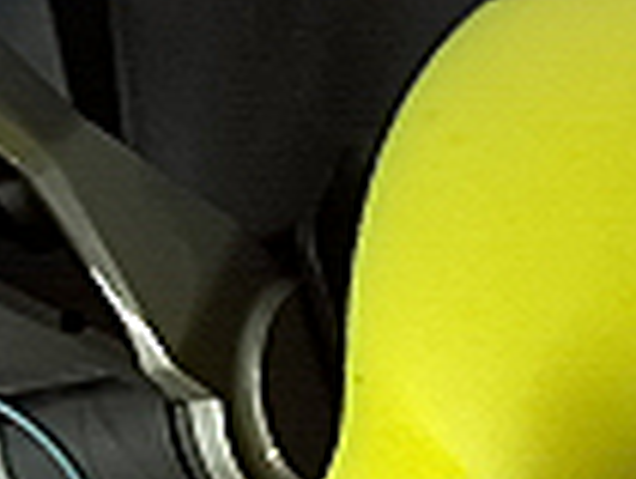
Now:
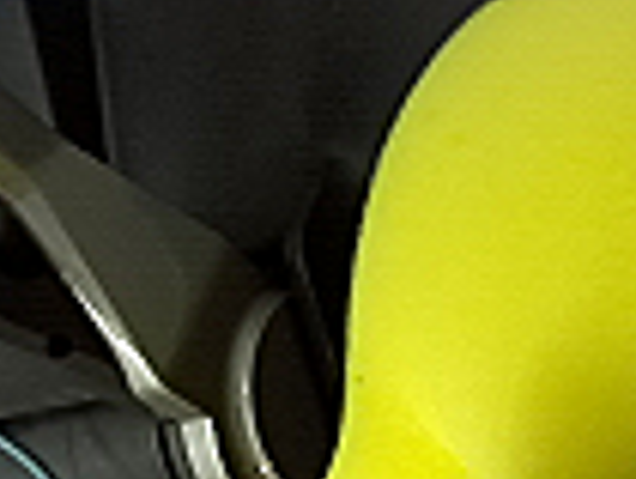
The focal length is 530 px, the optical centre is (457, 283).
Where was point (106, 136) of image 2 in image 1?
[123, 121]
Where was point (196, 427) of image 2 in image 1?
[203, 408]
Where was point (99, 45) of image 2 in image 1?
[119, 31]
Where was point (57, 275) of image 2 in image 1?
[73, 251]
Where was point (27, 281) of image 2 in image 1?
[42, 261]
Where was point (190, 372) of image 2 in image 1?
[202, 354]
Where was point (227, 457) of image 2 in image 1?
[233, 439]
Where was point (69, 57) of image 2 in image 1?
[89, 43]
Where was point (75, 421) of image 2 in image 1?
[88, 398]
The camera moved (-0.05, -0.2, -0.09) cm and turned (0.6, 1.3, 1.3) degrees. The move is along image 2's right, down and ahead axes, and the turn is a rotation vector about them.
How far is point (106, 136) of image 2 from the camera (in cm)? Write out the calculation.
In image 1: (123, 121)
Lens distortion: small
Without the rotation = (123, 121) rotated by (-0.6, -1.3, -1.3) degrees = (103, 133)
Disparity in x = 103 - 106 = -3 px, too small to triangulate
Depth: about 37.4 cm
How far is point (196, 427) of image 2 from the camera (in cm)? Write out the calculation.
In image 1: (203, 408)
Lens distortion: small
Without the rotation = (203, 408) rotated by (-0.6, -1.3, -1.3) degrees = (190, 421)
Disparity in x = 190 - 196 = -6 px, too small to triangulate
Depth: about 20.7 cm
